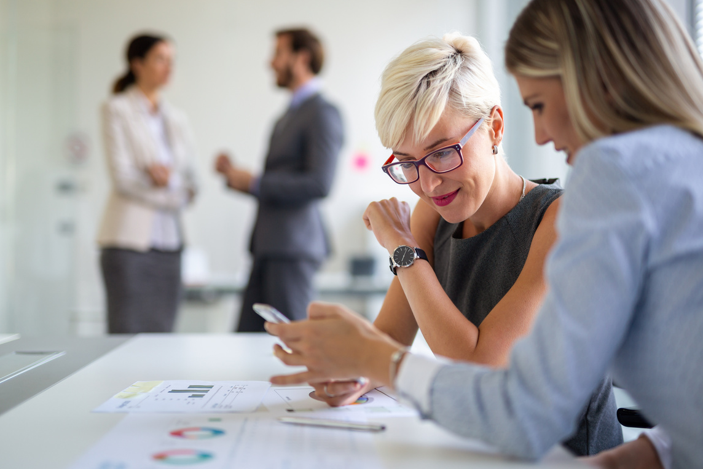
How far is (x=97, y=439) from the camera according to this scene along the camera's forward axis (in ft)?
2.34

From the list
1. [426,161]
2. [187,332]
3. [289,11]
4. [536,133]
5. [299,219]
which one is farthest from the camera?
[289,11]

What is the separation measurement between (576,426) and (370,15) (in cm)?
467

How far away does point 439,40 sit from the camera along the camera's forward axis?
1.14 m

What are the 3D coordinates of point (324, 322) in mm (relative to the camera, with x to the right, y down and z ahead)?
(-37, 123, 786)

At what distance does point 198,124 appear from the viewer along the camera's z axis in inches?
195

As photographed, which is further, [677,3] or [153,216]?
[153,216]

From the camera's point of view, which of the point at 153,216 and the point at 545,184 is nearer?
the point at 545,184

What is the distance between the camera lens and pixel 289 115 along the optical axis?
2332 millimetres

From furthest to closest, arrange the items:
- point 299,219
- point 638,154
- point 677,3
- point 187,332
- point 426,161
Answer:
point 187,332 → point 299,219 → point 677,3 → point 426,161 → point 638,154

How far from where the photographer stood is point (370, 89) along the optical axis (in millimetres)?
5091

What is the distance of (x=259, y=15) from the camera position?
4.99 meters

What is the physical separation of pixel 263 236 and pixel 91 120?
3.43m

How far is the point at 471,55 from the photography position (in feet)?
3.75

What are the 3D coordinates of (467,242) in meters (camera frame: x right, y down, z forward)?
(0.25, 0.02, 1.21)

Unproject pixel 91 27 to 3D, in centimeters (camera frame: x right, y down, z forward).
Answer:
(-228, -182, 494)

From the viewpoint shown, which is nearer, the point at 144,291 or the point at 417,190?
the point at 417,190

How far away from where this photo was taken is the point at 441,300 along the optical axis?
1.01 metres

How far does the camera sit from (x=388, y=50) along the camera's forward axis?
5.12m

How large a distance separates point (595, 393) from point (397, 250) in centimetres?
45

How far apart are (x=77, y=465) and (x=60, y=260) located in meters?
3.55

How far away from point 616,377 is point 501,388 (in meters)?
0.18

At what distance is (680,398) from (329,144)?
1802mm
